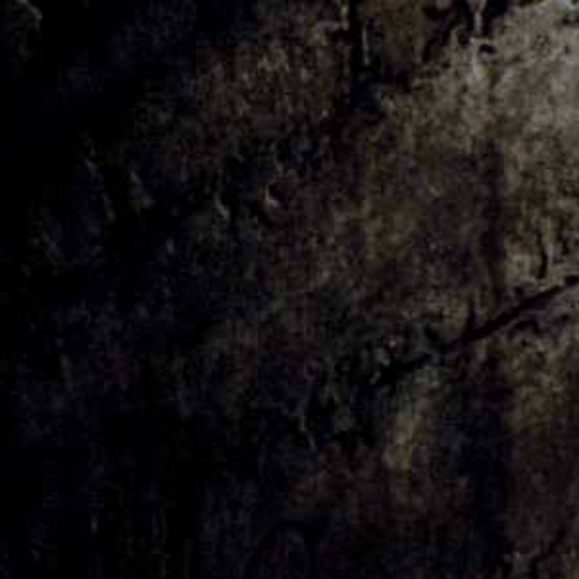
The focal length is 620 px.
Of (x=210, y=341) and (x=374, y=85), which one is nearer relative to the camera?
(x=374, y=85)

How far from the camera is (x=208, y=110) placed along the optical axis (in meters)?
0.62

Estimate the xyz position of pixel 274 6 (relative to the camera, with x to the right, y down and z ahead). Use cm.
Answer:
(-2, -27, 58)

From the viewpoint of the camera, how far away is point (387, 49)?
630 millimetres

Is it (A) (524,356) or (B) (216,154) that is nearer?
(B) (216,154)

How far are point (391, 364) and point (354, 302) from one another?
78mm

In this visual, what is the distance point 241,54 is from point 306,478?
0.47m

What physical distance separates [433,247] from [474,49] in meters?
0.20

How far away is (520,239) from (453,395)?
180mm

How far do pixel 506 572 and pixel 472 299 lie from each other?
281 mm

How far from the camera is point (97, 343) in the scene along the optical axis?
0.71 metres

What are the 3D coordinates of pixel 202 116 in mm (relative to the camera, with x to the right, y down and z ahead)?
(-90, -178, 618)

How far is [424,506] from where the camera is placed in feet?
2.38

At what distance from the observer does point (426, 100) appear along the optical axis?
0.66 meters

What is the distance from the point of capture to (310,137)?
25.9 inches

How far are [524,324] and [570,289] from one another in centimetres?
6

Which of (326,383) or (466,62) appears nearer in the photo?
(466,62)

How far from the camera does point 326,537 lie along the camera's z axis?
74cm

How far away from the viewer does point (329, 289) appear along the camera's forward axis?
0.71m

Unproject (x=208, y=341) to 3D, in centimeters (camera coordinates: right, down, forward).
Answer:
(-10, 6, 72)

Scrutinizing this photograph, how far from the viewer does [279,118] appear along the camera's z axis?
0.64 metres
